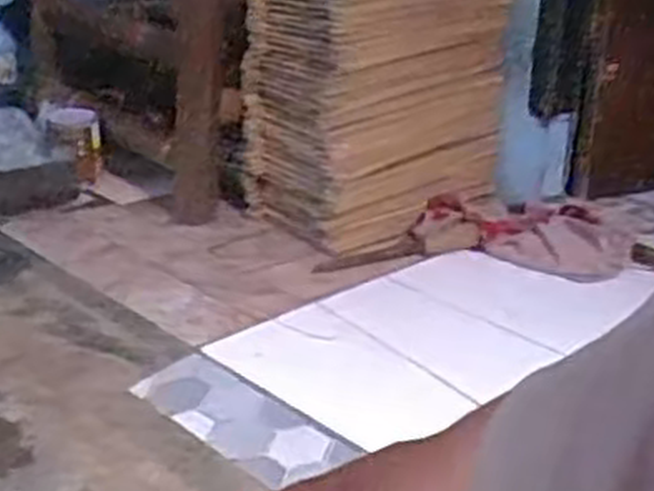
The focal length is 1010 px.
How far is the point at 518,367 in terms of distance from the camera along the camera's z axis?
1447mm

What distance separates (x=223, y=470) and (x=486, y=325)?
486mm

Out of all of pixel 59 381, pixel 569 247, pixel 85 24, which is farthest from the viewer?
pixel 85 24

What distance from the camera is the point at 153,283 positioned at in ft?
5.274

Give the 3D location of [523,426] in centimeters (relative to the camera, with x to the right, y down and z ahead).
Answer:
(6.7, 6.2, 35.3)

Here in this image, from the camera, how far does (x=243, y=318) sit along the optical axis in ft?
5.113

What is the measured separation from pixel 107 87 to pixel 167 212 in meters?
0.295

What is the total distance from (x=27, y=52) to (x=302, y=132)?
66.5 centimetres

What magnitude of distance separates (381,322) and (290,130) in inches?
17.02

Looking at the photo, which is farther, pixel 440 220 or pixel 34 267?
pixel 440 220

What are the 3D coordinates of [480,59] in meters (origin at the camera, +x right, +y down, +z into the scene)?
(0.276, -0.337, 1.820)

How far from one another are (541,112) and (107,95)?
2.735ft

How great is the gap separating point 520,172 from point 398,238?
300mm

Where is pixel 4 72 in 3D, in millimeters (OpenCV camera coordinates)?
(-655, -351, 2018)

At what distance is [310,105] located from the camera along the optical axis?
65.56 inches

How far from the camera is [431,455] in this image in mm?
424

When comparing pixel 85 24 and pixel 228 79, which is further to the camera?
pixel 85 24

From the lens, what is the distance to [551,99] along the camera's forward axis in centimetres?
195.0

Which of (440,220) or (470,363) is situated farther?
(440,220)

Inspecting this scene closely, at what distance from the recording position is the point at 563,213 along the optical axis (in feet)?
6.069

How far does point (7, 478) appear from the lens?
123.0 centimetres

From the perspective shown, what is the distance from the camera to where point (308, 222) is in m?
1.740

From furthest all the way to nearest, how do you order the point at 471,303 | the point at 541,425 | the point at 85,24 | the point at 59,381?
the point at 85,24, the point at 471,303, the point at 59,381, the point at 541,425
